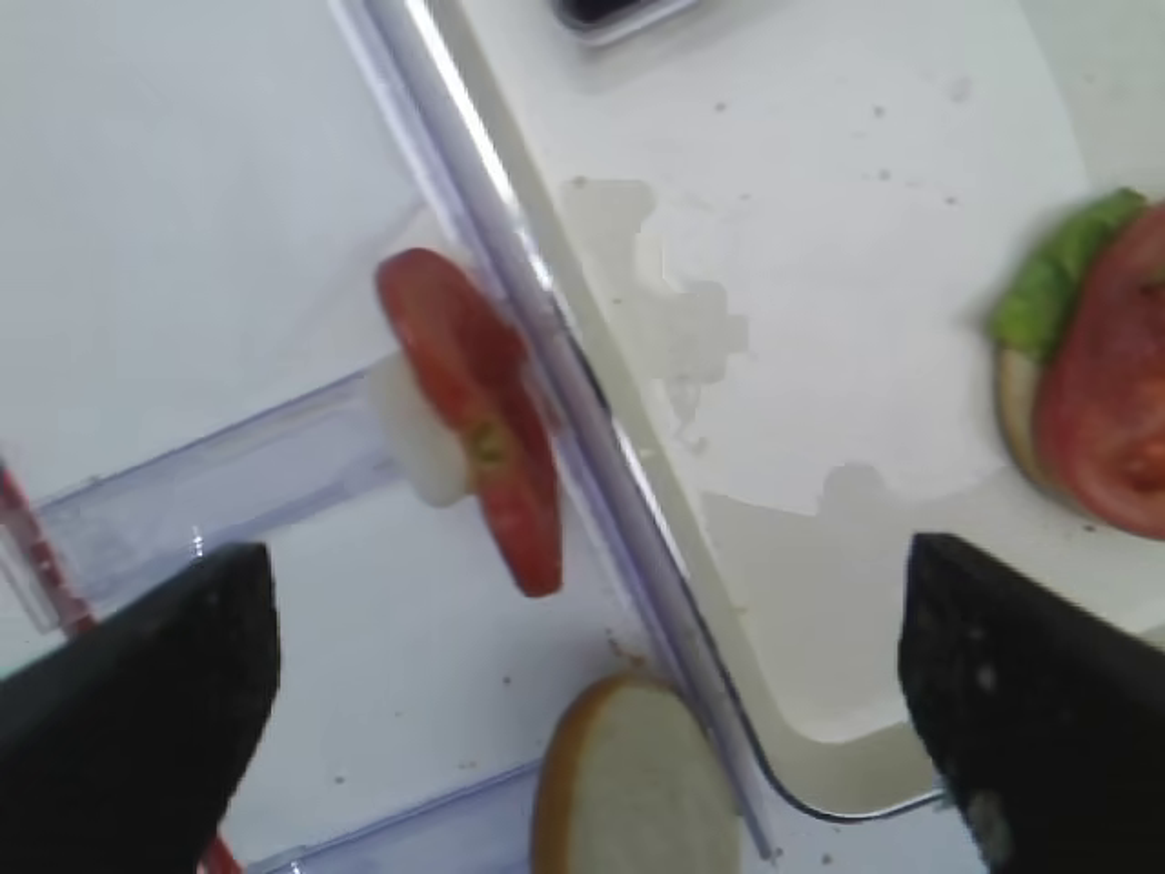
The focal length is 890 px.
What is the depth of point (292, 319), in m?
0.26
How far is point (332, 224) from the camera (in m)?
0.26
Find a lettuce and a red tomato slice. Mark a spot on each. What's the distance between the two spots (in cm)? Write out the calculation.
Lettuce: pixel (1033, 314), depth ≈ 24.7 cm
Red tomato slice: pixel (1102, 390), depth ≈ 23.9 cm
Offset in the image plane ≈ 2.5 cm
Depth offset = 24.7 - 23.9 = 0.8 cm
Distance = sqrt(offset in the image plane^2 + depth offset^2) = sqrt(2.5^2 + 0.8^2) = 2.6 cm
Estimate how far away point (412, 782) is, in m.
0.29
